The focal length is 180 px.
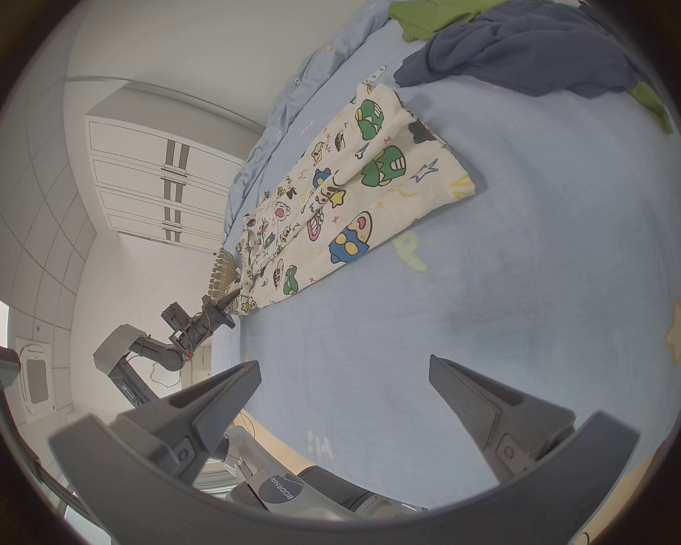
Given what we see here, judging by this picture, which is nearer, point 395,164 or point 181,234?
point 395,164

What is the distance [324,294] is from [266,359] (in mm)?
197

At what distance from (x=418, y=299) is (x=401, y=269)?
28 millimetres

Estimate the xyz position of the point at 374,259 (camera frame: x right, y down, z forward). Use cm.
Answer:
(3.1, -1.3, 16.5)

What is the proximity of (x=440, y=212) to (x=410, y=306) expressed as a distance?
0.074 meters

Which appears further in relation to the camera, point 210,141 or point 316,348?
point 210,141

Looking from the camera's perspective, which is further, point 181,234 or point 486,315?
point 181,234

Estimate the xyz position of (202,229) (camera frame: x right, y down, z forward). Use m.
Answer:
(-1.536, -0.496, 1.734)

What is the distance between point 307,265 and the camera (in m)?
0.231

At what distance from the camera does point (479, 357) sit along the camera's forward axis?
0.088 metres

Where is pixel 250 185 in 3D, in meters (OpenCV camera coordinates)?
(-0.449, -0.440, 0.816)

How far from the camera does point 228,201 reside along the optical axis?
1.004 m

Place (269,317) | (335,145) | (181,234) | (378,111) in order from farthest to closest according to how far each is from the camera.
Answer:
(181,234), (269,317), (335,145), (378,111)

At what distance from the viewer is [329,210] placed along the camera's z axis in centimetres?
20.4

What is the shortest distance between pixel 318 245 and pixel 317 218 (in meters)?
0.038

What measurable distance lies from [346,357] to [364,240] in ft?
0.365

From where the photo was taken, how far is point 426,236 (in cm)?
13.0

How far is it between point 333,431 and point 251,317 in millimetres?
320

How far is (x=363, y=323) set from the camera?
0.161 metres

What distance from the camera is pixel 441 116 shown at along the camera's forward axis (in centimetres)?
12.9

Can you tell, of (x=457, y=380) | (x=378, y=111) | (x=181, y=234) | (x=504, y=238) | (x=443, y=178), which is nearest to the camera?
(x=457, y=380)

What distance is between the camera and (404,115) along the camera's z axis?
0.114 meters

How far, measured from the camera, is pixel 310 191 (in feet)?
0.937
